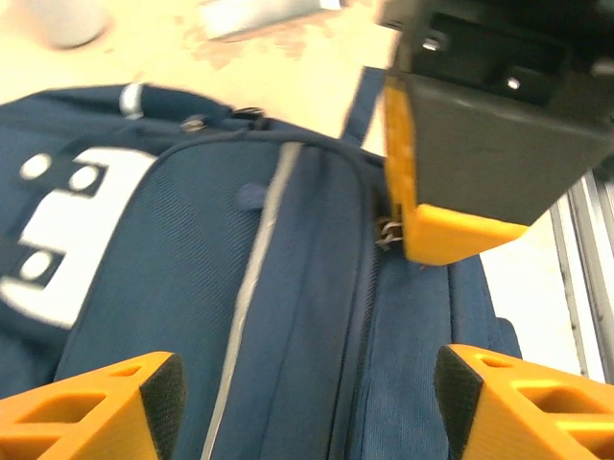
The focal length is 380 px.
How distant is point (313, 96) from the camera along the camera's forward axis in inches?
14.94

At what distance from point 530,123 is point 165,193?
0.590ft

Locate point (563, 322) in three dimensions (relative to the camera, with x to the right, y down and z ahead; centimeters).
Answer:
(19.2, 6.8, 27.5)

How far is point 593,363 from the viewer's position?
262mm

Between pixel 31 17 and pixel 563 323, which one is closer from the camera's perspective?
pixel 563 323

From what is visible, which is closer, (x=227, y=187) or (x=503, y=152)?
(x=503, y=152)

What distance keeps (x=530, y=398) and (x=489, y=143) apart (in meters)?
0.06

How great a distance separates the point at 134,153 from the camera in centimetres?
24.5

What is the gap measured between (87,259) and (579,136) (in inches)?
9.10

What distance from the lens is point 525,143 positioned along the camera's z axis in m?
0.09

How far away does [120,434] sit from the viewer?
0.07m

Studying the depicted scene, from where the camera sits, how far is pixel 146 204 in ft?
0.69

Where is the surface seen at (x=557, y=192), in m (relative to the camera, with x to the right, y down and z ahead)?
(0.066, -0.010, 0.096)

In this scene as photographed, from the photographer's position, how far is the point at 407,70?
3.60 inches

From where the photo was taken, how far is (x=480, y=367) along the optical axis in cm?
7.5

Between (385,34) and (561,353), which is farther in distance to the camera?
(385,34)

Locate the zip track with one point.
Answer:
[360, 335]

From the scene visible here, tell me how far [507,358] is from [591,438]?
0.071ft
